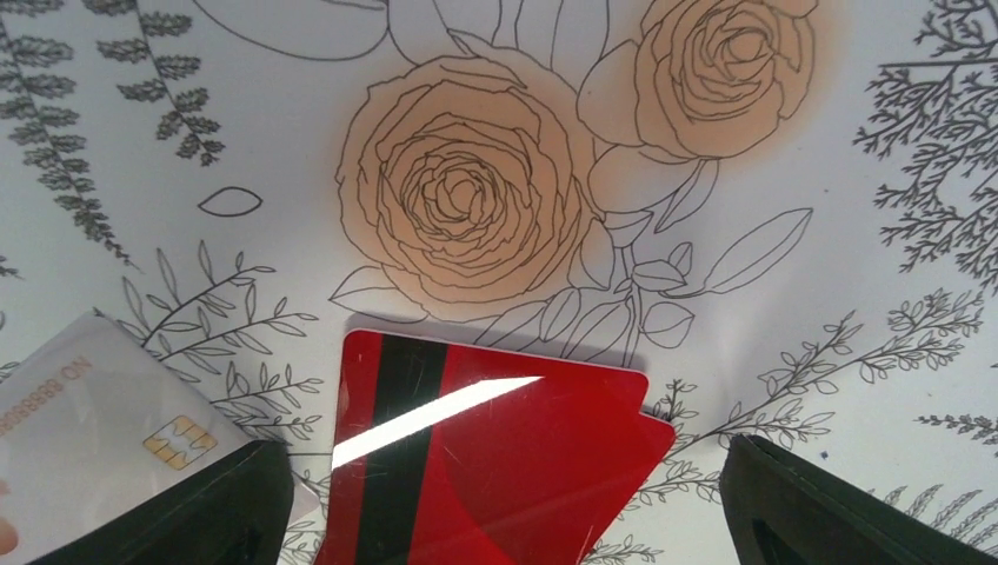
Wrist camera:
How far are the fingers' ends from the red VIP card near <500, 450>?
0.4 cm
